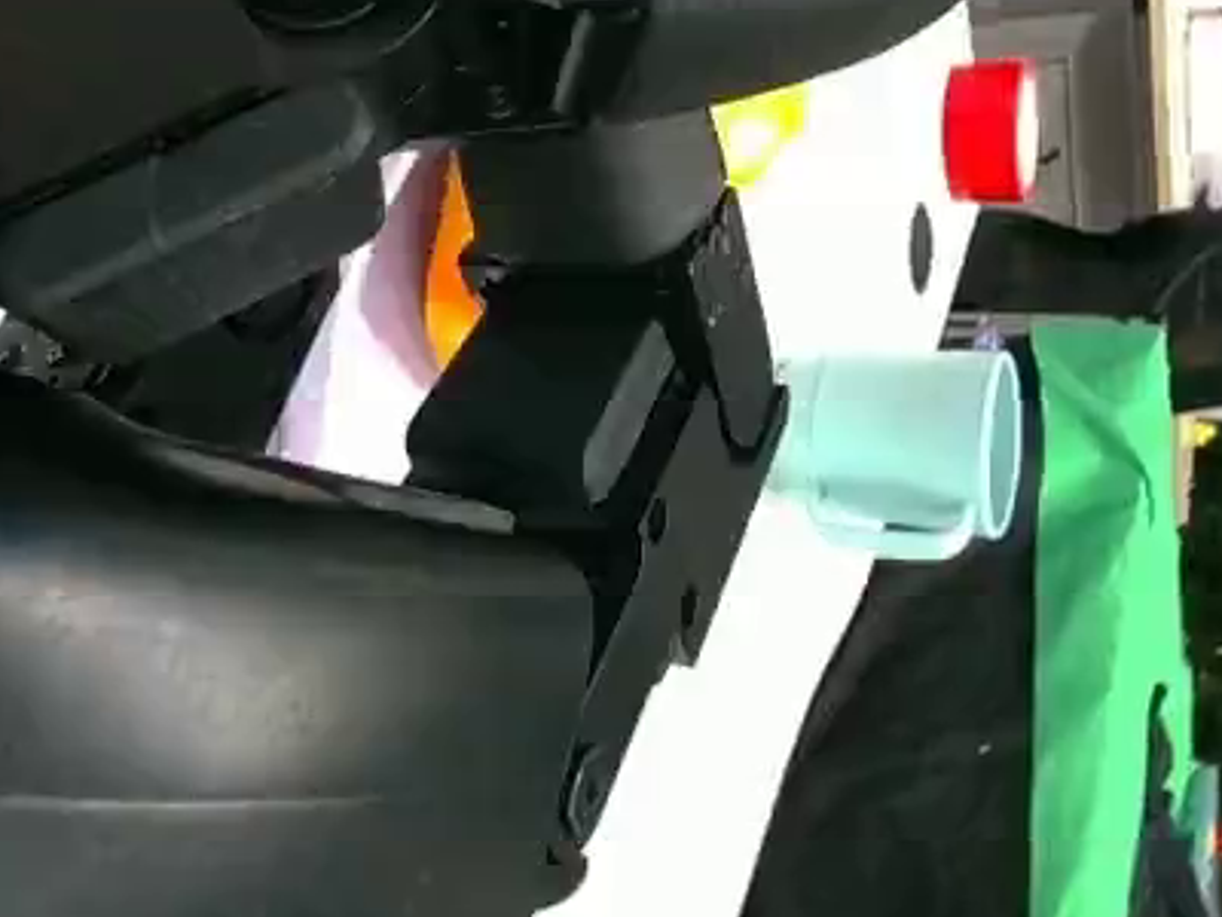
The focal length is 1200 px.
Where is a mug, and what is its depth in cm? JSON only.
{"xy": [914, 456], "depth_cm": 48.2}
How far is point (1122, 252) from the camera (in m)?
1.373
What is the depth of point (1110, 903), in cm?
84.4
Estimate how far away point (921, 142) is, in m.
0.717
